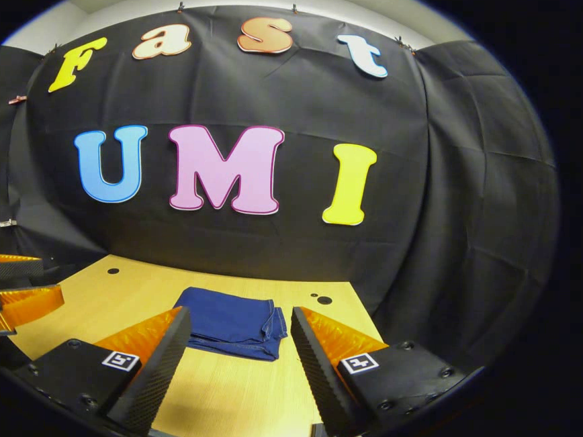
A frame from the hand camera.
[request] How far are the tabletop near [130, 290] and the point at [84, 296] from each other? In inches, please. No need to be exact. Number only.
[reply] 7
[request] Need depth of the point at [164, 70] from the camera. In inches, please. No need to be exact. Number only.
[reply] 18
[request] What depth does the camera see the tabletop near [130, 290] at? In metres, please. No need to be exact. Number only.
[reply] 0.56
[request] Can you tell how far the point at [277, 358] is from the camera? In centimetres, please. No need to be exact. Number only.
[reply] 44
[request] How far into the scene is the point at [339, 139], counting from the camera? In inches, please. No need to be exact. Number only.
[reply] 26
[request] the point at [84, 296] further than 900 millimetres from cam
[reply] no
